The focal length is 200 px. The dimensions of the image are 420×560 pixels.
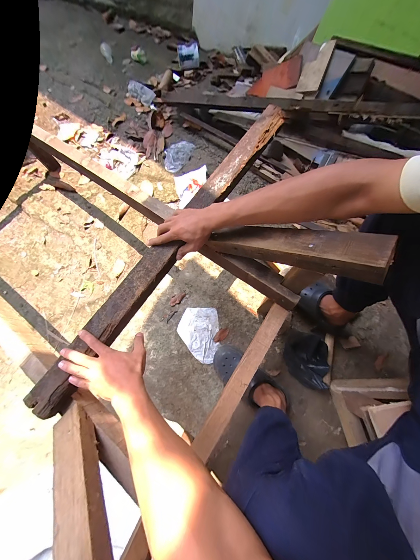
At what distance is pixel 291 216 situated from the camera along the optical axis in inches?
12.71

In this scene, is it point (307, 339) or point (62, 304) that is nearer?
point (307, 339)

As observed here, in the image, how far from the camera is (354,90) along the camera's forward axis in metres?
0.84

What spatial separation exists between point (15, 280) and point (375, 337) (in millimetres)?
1451

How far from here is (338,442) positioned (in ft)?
2.05

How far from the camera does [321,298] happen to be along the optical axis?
63.8cm

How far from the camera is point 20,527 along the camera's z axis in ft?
1.71

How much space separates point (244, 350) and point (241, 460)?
0.43 metres

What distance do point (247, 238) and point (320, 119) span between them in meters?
0.84

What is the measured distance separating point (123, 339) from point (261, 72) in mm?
1402

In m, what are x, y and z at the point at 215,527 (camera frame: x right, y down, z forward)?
(0.005, 0.217, 0.173)

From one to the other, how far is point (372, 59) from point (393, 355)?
1.14 metres

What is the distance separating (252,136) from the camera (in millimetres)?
533

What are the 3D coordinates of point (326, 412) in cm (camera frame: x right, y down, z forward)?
(37.6, 43.0, 64.0)

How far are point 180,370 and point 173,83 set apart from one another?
153.7cm

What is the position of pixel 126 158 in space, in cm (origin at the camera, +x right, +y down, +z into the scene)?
(-42.1, -61.5, 99.9)

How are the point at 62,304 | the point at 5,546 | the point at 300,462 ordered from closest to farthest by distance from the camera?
1. the point at 300,462
2. the point at 5,546
3. the point at 62,304

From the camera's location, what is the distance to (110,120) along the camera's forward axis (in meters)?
1.09

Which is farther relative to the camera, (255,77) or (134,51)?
(134,51)

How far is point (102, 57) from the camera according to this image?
4.067 ft

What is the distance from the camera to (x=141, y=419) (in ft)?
0.87

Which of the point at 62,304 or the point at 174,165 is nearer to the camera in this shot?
the point at 62,304

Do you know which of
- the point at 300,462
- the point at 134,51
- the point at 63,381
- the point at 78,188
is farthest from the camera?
the point at 134,51
